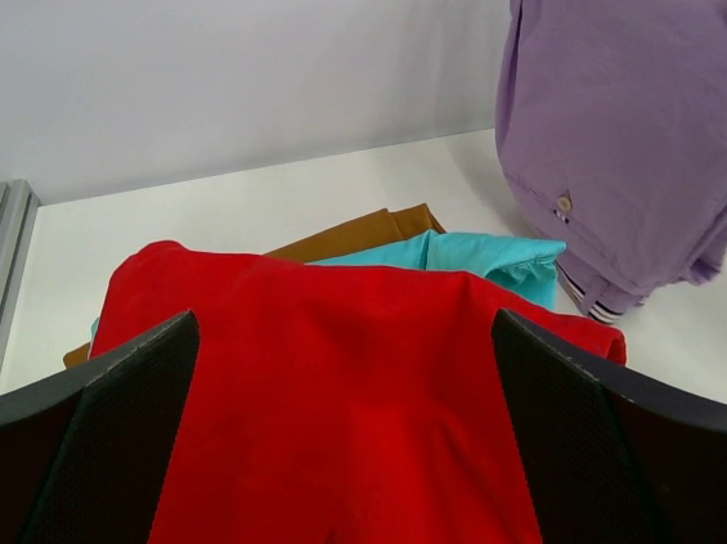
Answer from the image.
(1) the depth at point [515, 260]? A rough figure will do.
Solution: 25 cm
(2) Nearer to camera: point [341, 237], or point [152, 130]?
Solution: point [341, 237]
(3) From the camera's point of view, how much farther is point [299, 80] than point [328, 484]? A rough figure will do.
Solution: 40 cm
